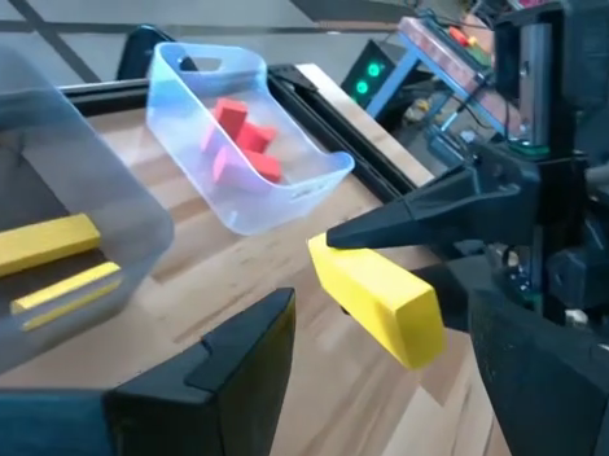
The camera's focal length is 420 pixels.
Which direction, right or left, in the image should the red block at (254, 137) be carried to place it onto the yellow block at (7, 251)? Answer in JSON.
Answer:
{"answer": "left"}
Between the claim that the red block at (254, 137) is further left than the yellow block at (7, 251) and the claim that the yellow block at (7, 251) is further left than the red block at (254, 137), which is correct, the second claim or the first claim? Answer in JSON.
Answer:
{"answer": "the second claim"}
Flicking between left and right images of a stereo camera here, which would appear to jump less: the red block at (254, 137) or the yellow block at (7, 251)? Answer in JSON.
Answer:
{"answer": "the red block"}
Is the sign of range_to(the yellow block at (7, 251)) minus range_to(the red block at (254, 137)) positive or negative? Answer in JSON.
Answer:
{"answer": "negative"}
